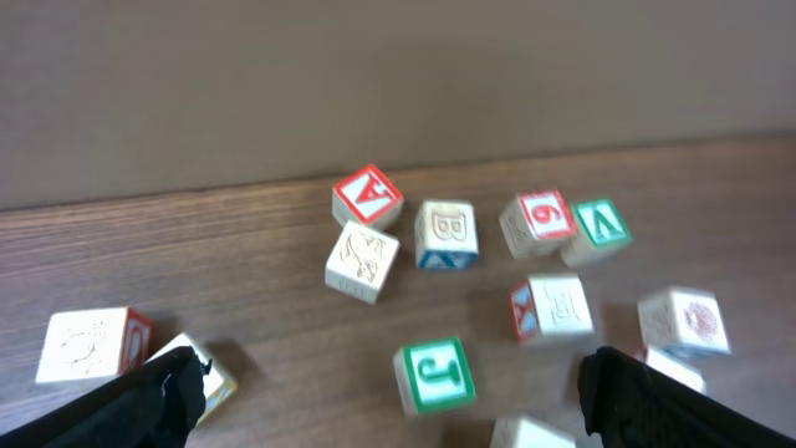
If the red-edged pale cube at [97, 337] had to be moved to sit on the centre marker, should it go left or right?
Right.
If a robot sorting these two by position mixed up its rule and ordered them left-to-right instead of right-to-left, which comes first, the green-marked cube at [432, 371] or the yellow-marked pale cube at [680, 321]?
The green-marked cube.
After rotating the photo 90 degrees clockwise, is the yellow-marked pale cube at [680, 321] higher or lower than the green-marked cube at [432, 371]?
Lower.
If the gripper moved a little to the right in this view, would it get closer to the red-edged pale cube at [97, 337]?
No.
